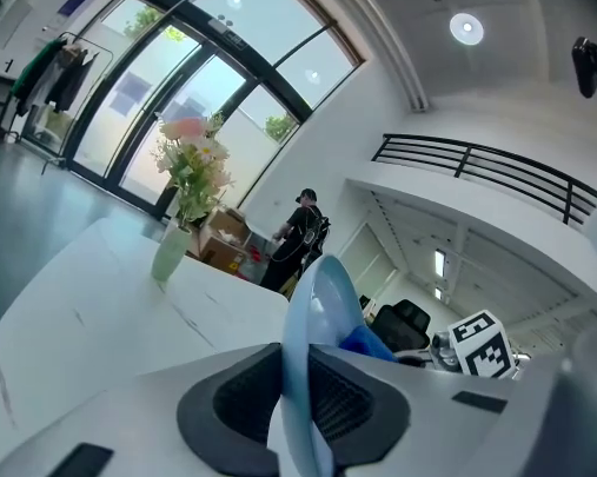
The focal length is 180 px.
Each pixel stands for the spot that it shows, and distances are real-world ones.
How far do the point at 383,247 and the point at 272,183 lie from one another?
3.697 m

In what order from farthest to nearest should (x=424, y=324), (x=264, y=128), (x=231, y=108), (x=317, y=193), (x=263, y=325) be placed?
(x=317, y=193) → (x=264, y=128) → (x=231, y=108) → (x=424, y=324) → (x=263, y=325)

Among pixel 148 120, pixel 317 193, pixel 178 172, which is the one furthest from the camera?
pixel 317 193

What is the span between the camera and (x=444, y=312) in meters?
4.192

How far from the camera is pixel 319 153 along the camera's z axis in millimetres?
2720

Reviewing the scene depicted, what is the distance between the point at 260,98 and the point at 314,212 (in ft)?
6.337

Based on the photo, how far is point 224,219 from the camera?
205.6 centimetres

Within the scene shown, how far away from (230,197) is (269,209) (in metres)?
0.623

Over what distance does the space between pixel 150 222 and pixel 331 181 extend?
2.814 metres

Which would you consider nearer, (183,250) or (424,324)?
(183,250)

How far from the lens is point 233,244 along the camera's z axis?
1942 millimetres

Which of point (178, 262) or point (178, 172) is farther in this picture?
point (178, 262)

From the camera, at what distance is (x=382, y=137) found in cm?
316.3

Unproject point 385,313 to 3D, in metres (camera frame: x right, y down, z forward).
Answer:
(0.789, 0.660, 1.423)

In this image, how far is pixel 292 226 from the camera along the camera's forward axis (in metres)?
2.077

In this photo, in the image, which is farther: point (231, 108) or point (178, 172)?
point (231, 108)

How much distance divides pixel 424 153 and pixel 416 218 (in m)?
1.182

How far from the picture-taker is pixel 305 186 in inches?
110.30

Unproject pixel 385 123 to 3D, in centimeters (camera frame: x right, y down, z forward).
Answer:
(172.5, -231.2, 308.2)

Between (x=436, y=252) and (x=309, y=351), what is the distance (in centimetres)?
354.2

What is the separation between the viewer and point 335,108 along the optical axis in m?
2.569

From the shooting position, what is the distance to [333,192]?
10.150 feet

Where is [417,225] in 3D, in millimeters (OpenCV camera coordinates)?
(2386, -299, 3247)
